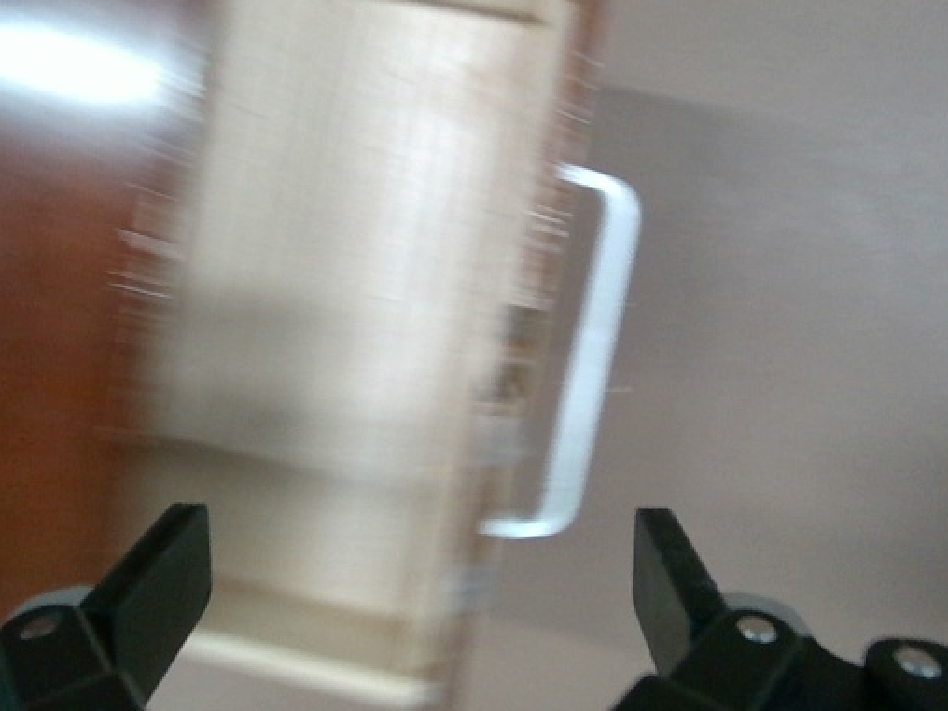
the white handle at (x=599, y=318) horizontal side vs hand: Right
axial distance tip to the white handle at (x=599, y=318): 12 in
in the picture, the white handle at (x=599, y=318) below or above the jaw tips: Above
